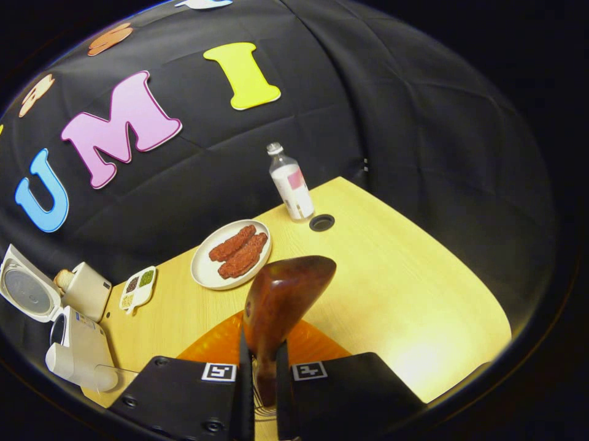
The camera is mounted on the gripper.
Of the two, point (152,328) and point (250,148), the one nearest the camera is point (152,328).
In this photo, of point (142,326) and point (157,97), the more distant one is point (157,97).
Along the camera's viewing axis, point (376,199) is 41 cm out.
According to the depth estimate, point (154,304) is 34 cm from the camera.
